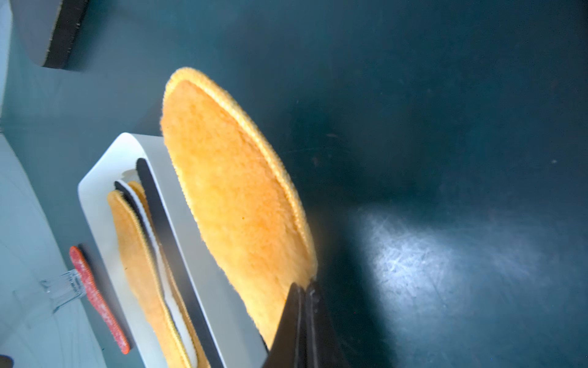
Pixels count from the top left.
Next: depth of the surface at column 184, row 63 minus depth of the surface at column 227, row 112.
[1] 0.161m
[2] 0.314m
[3] 0.083m
Answer: [3]
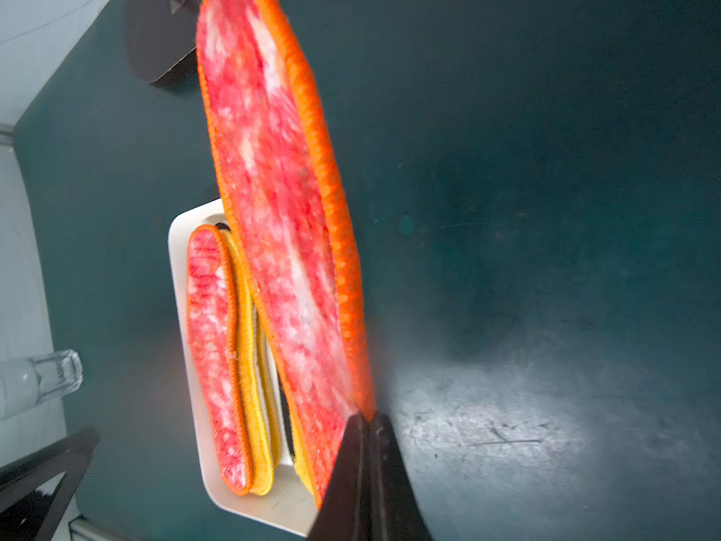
Next: depth of the surface at column 183, row 450 minus depth of the surface at column 402, row 482.
[1] 0.219m
[2] 0.313m
Answer: [2]
